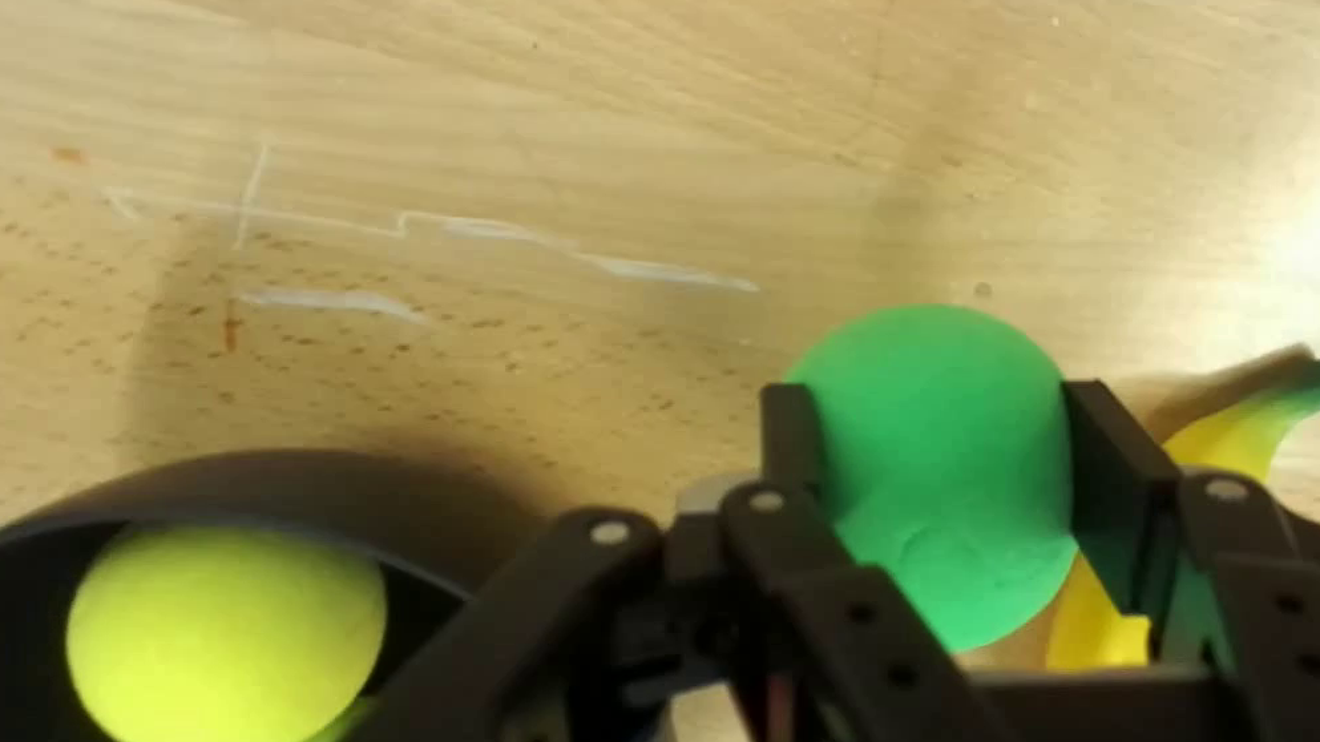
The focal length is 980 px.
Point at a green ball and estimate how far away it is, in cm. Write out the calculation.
Position in the image: (932, 528)
Edge pixels: (902, 306), (1005, 636)
Size in pixels = √((1005 − 902)² + (636 − 306)²) = 346 px
True size ≈ 5.9 cm
Depth = focal length × true size / size in pixels = 980 × 5.9 / 346 = 16.7 cm
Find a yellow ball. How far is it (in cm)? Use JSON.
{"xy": [226, 645], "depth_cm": 19.1}
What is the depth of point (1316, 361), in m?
0.212
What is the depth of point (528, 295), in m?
0.217
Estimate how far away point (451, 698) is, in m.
0.090
